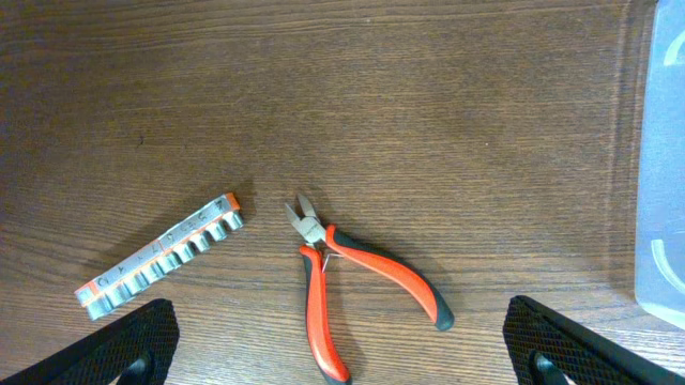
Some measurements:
What's the distance to the spot at pixel column 569, row 94 from the camera position, in inches? 7.4
Are the camera and the spot at pixel column 126, row 235 separated by more than 4 inches? True or false? true
How far away from the viewer does the spot at pixel column 448, row 279 sit, in inches? 7.5
whats closer to the camera the spot at pixel column 179, row 67 or the spot at pixel column 667, row 218 spot at pixel column 667, row 218
Guess how far the spot at pixel column 607, row 230 is from the lens. Give it in inches. 7.0
Determine the distance from the spot at pixel column 353, row 187 to the spot at pixel column 607, row 230. Give it in inches. 5.3
Distance, the spot at pixel column 448, row 279 to the spot at pixel column 179, row 67, in inches? 9.0
Using depth, how far is the spot at pixel column 569, row 94 from the spot at pixel column 667, row 218, in inches? 3.1
